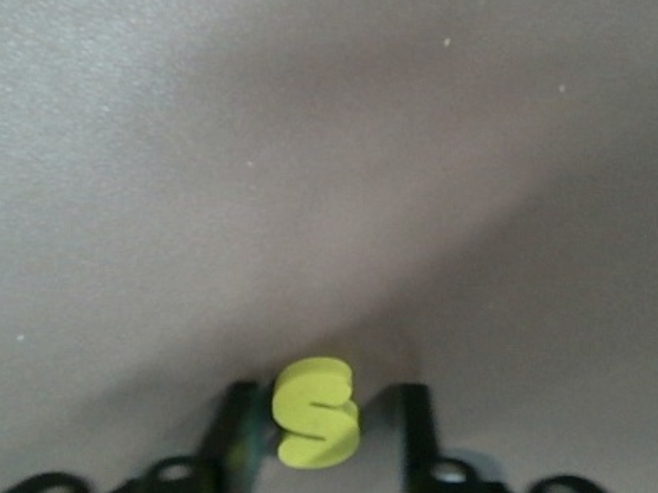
<question>Find the depth of the point at (352, 111).
1: 142 mm
2: 54 mm
3: 229 mm
4: 88 mm</question>
<answer>1</answer>
<question>What's the camera depth reading for the point at (312, 441)?
1: 65 mm
2: 156 mm
3: 241 mm
4: 101 mm</question>
<answer>2</answer>
<question>distance camera the point at (428, 113)
1: 235 mm
2: 142 mm</question>
<answer>2</answer>
